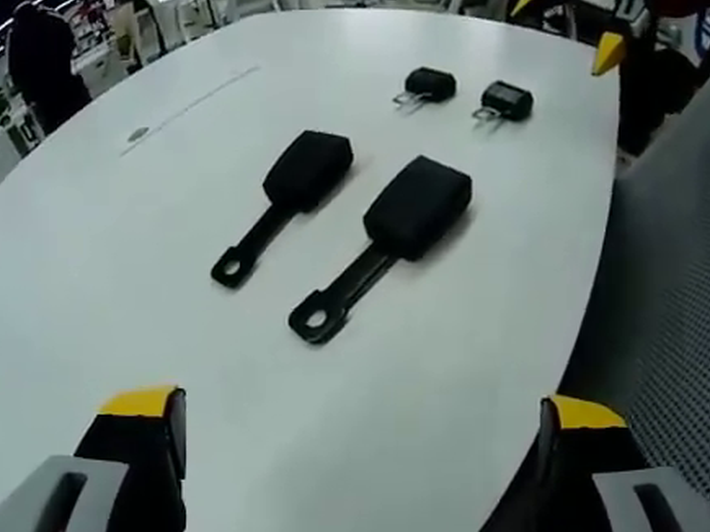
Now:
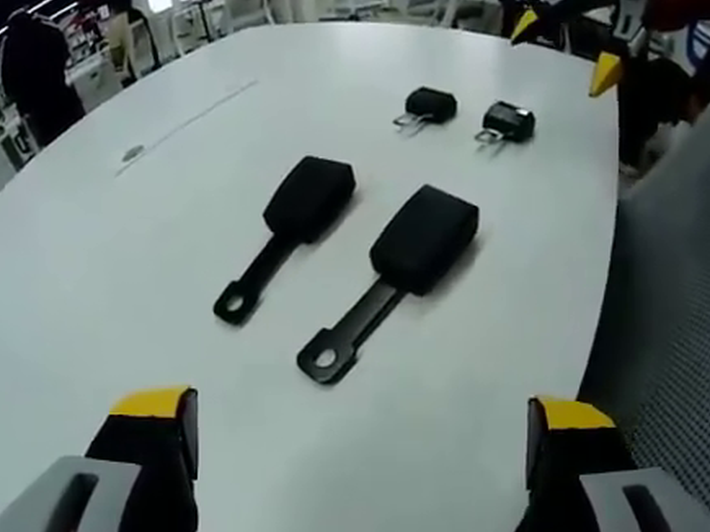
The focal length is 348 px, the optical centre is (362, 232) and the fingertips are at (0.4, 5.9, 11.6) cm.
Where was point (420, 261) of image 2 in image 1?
[413, 229]
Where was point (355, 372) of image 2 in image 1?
[345, 332]
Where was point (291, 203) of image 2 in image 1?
[289, 174]
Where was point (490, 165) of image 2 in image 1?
[487, 142]
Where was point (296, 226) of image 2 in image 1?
[293, 195]
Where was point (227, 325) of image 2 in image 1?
[224, 288]
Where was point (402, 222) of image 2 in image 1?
[395, 191]
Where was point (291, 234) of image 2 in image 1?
[289, 203]
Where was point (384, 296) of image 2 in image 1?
[376, 260]
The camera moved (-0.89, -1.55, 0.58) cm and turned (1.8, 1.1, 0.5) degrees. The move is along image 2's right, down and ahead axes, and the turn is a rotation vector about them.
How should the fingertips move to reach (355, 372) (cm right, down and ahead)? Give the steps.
Same point in image 1: (345, 332)
Lens distortion: too large to triangulate
Depth: about 19.9 cm
Right of the camera: about -0.5 cm
Down from the camera: about 8.6 cm
From the fingertips = (right, down, depth) - fingertips = (-0.5, 8.6, 19.9) - (0.4, 5.9, 11.6) = (-0.9, 2.7, 8.3) cm
Is that point where the fingertips would close? no
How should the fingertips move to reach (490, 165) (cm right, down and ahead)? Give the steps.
Same point in image 1: (487, 142)
Lens distortion: too large to triangulate
Depth: about 31.8 cm
Right of the camera: about 12.4 cm
Down from the camera: about -6.5 cm
From the fingertips = (right, down, depth) - fingertips = (12.4, -6.5, 31.8) - (0.4, 5.9, 11.6) = (12.0, -12.4, 20.2) cm
Is that point where the fingertips would close? no
